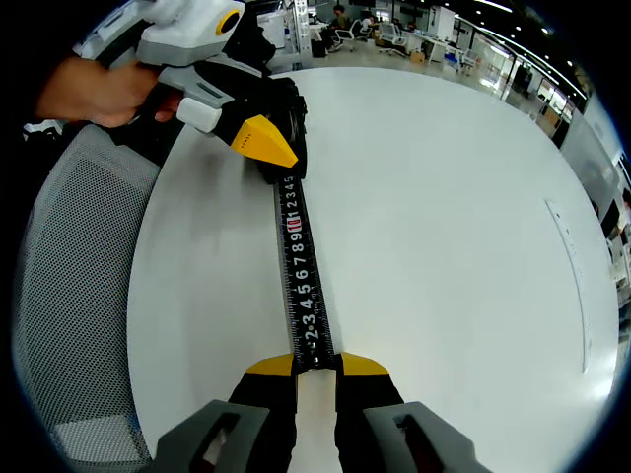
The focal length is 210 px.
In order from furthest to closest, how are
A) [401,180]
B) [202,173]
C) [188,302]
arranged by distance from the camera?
[202,173] > [401,180] > [188,302]

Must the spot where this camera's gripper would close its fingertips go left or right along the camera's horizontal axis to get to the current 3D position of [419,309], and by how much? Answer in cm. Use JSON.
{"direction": "right", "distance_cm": 7.0}

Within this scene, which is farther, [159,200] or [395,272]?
[159,200]

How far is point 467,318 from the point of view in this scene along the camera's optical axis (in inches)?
5.04

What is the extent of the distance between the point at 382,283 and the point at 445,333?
6.5 centimetres

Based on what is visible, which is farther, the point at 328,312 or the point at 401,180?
the point at 401,180

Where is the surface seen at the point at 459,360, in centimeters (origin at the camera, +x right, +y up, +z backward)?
(10.9, -8.4, -11.6)

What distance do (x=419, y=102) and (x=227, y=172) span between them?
30.6cm

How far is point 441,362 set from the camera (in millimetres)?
118

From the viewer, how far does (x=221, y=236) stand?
171 mm

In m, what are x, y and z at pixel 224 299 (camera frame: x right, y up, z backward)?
(-0.073, -0.038, -0.149)

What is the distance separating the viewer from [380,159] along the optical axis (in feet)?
0.633

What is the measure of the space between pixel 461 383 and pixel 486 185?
0.210 metres

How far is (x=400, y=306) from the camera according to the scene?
0.138 meters

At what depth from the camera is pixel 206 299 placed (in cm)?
14.9

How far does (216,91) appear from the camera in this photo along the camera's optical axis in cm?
11.9

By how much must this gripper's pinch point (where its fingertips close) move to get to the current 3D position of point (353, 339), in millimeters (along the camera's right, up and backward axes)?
(20, 1, -6)

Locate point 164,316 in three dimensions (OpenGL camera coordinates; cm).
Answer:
(-13.9, -6.0, -14.4)

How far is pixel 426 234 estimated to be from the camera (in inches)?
6.22

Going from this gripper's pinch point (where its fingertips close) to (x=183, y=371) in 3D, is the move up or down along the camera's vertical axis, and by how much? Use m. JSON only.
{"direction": "down", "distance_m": 0.039}

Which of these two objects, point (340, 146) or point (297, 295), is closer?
point (297, 295)

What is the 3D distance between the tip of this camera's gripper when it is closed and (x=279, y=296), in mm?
48

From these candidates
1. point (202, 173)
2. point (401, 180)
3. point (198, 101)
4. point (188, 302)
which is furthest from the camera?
point (202, 173)

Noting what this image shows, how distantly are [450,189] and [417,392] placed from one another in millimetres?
186

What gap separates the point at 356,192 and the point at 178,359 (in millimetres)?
213

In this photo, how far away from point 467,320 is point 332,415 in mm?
124

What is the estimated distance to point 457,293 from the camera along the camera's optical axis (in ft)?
0.449
